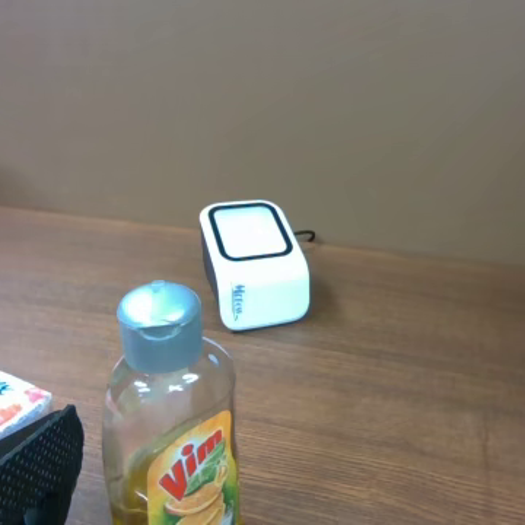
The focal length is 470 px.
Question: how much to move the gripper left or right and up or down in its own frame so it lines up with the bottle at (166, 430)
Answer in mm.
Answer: Left 57 millimeters / down 68 millimeters

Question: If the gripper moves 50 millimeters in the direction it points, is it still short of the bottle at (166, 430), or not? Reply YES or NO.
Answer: YES

